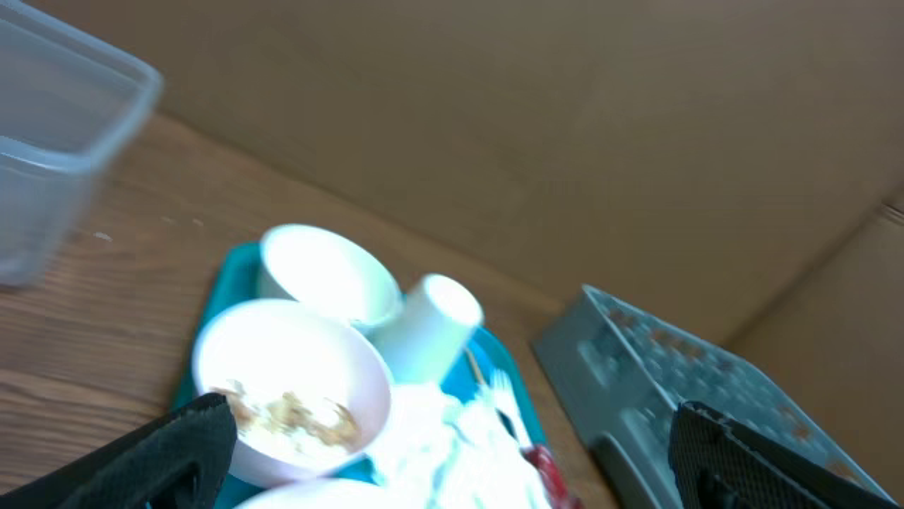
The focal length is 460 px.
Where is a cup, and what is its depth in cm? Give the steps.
Pixel: (421, 340)
Endpoints: (403, 311), (456, 357)
Span in the image = √((456 − 403)² + (357 − 311)²) = 70 px
True span ≈ 5.7 cm
Depth = focal length × true span / span in the image = 460 × 5.7 / 70 = 37.5 cm
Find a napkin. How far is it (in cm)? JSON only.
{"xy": [447, 460], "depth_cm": 30.9}
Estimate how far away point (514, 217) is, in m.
0.696
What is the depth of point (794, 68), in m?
0.656
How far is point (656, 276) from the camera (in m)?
0.843
